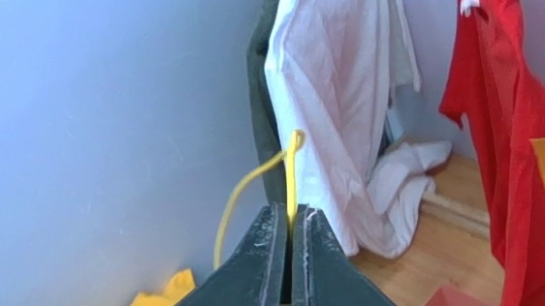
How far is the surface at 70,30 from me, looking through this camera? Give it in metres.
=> 0.790
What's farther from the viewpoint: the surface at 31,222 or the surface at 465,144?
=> surface at 465,144
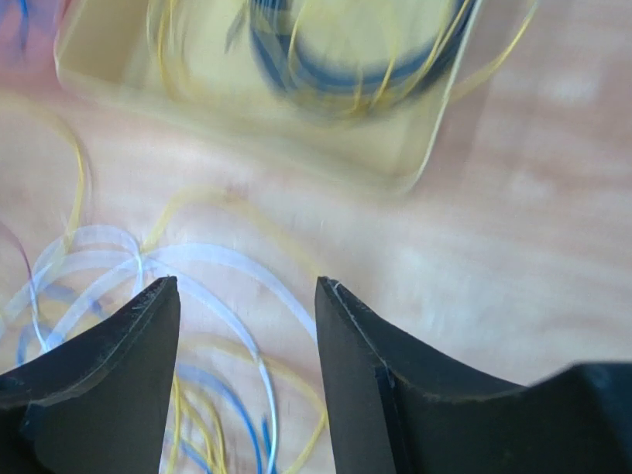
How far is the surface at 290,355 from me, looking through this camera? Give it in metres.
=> 0.257
